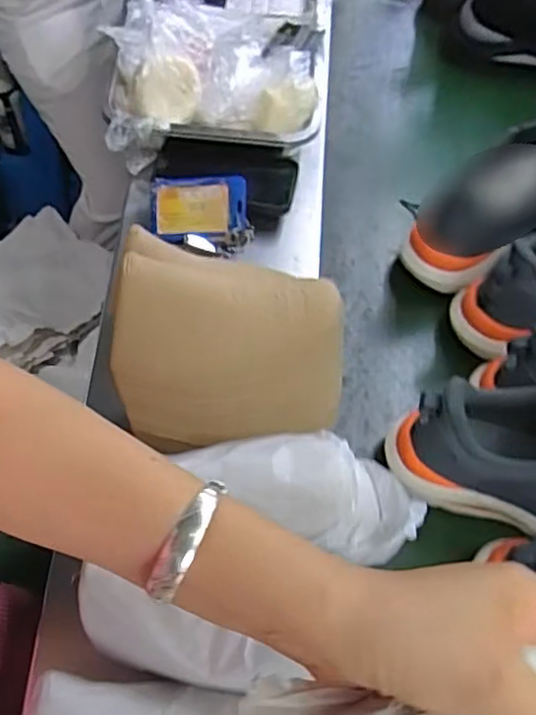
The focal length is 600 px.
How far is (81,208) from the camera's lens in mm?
1265

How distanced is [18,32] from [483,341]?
903 mm

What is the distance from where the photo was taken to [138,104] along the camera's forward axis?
0.770 m

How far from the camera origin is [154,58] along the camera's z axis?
30.35 inches

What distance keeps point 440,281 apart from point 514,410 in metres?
0.203

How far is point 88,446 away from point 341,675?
13.6 centimetres

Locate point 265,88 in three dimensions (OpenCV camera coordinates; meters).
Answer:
(-0.018, -0.286, 0.805)

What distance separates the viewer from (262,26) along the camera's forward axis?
864 mm

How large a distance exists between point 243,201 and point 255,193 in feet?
0.267

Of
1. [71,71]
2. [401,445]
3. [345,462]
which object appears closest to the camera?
[345,462]

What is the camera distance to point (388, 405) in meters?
0.688

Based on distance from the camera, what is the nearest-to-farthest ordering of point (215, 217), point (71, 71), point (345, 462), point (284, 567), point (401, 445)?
point (284, 567)
point (345, 462)
point (401, 445)
point (215, 217)
point (71, 71)

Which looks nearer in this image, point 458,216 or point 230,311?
point 230,311

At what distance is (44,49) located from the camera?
1096 millimetres

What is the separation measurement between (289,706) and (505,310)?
1.783 feet

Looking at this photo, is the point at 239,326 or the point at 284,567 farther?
the point at 239,326

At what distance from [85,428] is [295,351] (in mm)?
287

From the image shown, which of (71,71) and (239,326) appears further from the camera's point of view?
(71,71)

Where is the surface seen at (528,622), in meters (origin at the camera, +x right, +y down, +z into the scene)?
(0.097, 0.103, 0.229)

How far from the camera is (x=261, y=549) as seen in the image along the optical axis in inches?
8.87

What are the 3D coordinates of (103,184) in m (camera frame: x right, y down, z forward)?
(-0.325, -0.304, 1.223)

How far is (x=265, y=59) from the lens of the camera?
0.831 metres

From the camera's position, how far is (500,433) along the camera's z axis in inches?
25.17
